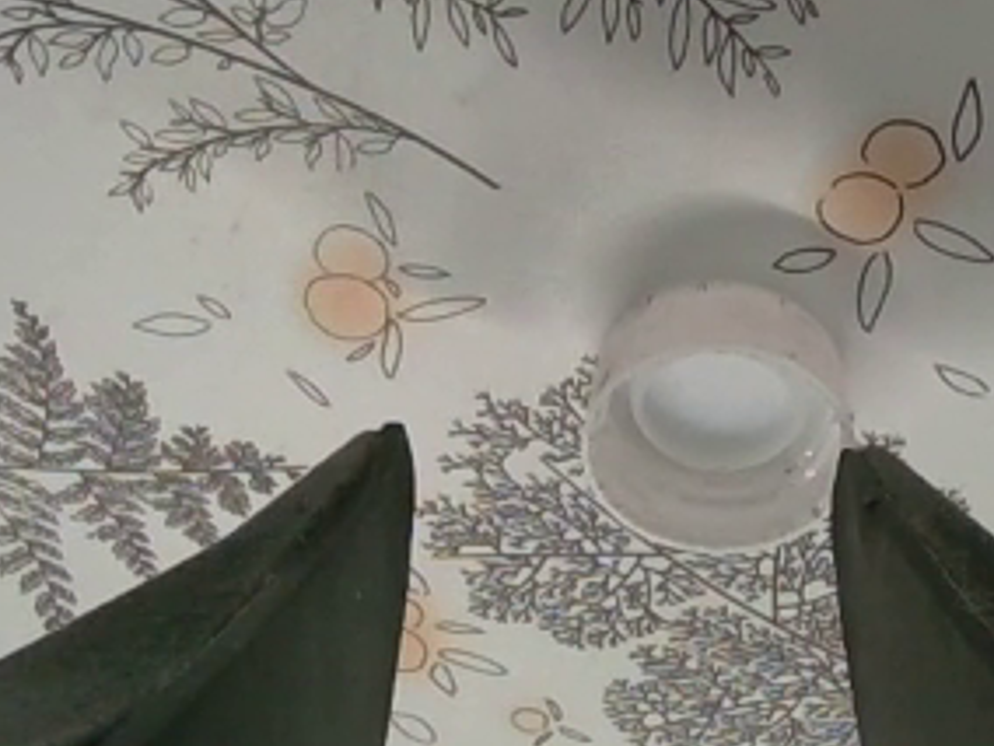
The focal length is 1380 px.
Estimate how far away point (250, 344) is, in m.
0.17
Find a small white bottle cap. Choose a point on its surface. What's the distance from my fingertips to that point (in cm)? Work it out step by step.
Where the fingertips would meet: at (620, 466), depth ≈ 14.9 cm
Small white bottle cap: at (719, 390), depth ≈ 16.8 cm
Forward = object depth - fingertip depth = 16.8 - 14.9 = 1.9 cm
Right of the fingertips ≈ 1.2 cm
Down from the fingertips ≈ -0.7 cm
Straight-line distance = sqrt(forward^2 + right^2 + down^2) = sqrt(1.9^2 + 1.2^2 + (-0.7)^2) = 2.4 cm
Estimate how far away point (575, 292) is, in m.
0.16
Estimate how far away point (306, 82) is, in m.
0.15
